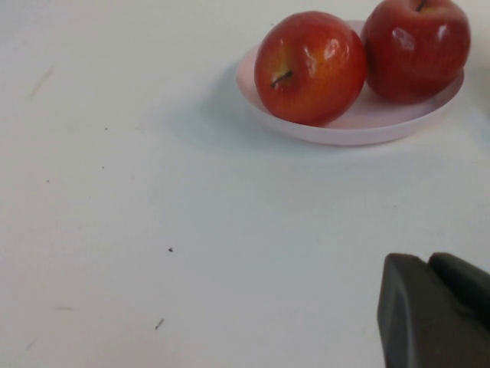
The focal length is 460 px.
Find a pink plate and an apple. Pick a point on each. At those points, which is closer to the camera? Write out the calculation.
Pink plate: at (373, 120), depth ≈ 35.8 cm
Apple: at (310, 63), depth ≈ 30.5 cm
Depths: 30.5 < 35.8
Closer: apple
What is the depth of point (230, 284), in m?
0.264
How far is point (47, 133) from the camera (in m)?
0.395
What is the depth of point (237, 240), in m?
0.288
